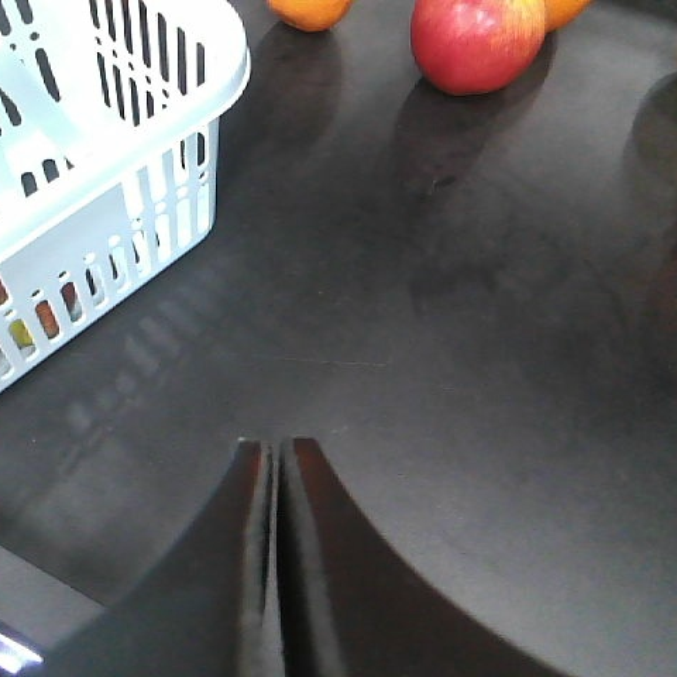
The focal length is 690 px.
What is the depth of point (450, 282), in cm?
40.8
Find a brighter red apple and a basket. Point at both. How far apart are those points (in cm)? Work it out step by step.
Brighter red apple: pixel (473, 45), depth ≈ 44.4 cm
Basket: pixel (55, 123), depth ≈ 27.9 cm
Gap across the image ≈ 23.4 cm
Depth gap = 44.4 − 27.9 = 16.5 cm
Total distance = √(gap across the image² + depth gap²) = √(23.4² + 16.5²) = 28.6 cm
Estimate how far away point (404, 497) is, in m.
0.34
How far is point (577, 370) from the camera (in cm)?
37.5
